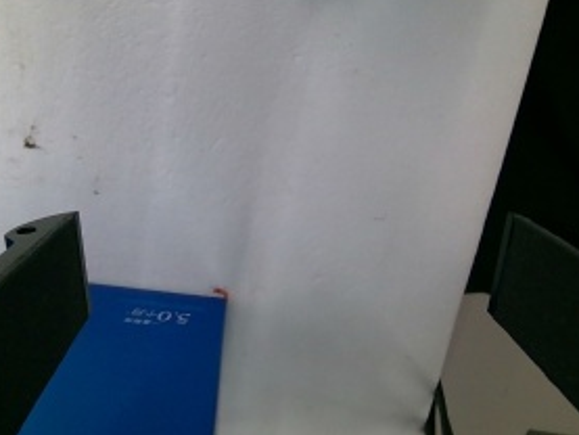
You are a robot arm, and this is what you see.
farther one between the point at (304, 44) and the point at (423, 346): point at (423, 346)
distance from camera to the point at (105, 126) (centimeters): 23
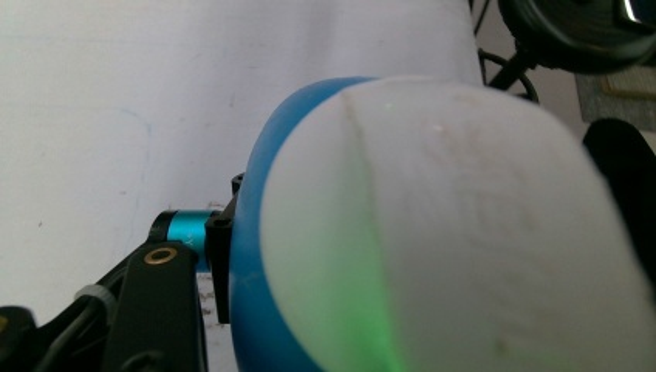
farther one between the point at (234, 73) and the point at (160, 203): point at (234, 73)
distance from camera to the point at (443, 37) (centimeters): 34
